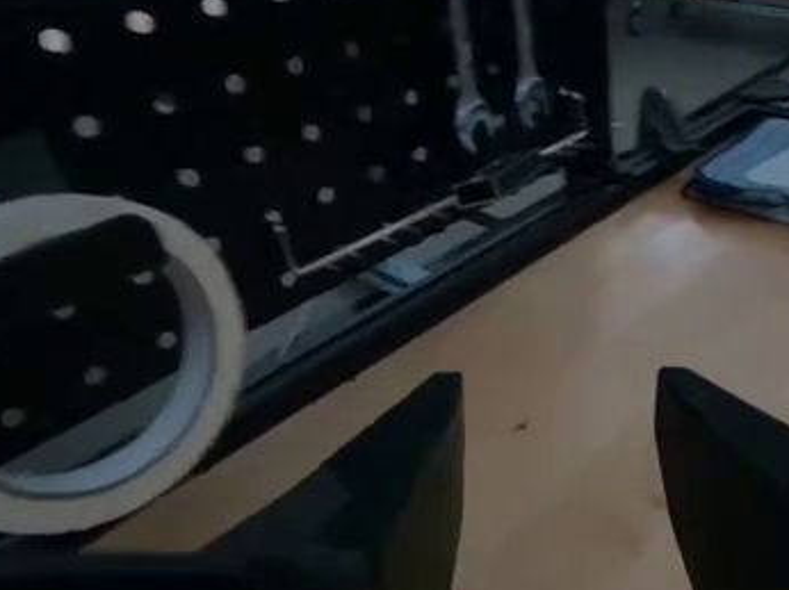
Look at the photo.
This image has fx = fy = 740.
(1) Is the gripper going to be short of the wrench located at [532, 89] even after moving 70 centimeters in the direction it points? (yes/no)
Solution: No
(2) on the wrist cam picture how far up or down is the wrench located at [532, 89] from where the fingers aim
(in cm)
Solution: Up 0.9 centimeters
